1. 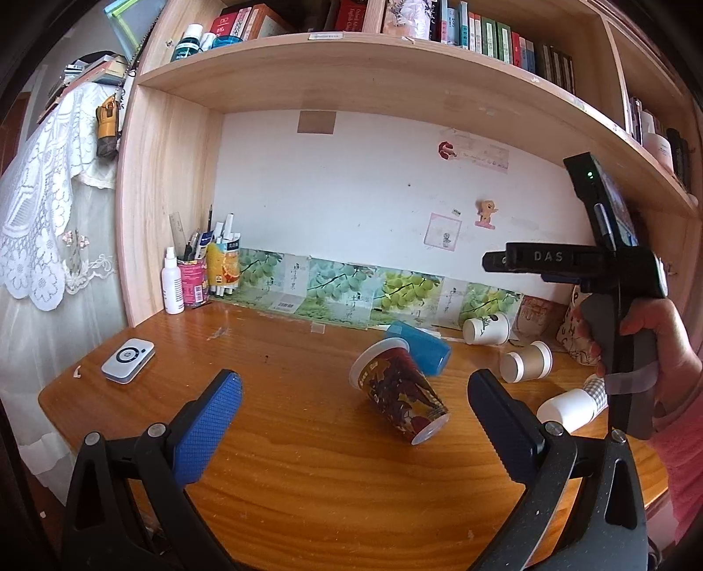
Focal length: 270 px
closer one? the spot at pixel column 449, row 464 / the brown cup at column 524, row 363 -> The spot at pixel column 449, row 464.
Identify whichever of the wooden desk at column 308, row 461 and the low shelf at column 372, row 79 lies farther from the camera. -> The low shelf.
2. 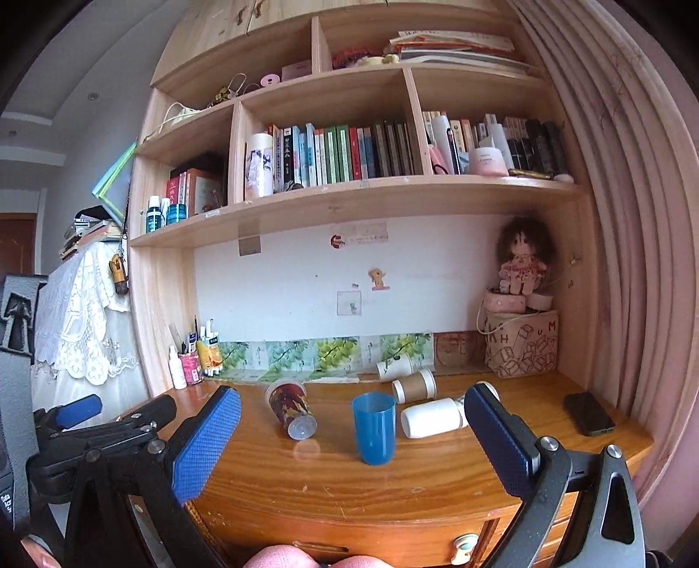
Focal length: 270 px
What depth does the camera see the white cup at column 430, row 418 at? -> 40.6 cm.
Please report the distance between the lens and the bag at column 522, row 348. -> 58.0 cm.
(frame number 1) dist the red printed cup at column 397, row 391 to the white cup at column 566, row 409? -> 24.6 cm.
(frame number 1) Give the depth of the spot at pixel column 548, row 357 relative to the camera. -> 37.2 cm.
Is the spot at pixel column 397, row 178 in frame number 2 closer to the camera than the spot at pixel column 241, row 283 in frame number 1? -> Yes.
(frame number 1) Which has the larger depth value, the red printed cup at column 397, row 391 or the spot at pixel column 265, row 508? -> The red printed cup at column 397, row 391.
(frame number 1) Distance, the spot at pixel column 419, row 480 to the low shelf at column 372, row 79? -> 52.0 cm.
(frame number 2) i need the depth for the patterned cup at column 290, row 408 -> 45.1 cm.
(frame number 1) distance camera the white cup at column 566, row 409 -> 25.2 cm.
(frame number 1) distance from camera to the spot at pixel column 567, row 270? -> 13.6 cm.
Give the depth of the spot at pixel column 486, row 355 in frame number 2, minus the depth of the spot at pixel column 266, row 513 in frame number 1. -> 54.9 cm.
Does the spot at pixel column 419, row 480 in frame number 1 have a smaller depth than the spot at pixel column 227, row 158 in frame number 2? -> Yes.
